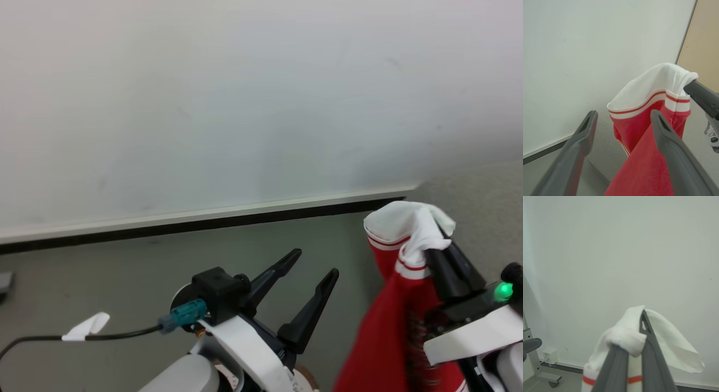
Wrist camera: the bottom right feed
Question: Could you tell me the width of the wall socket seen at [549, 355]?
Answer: about 9.8 cm

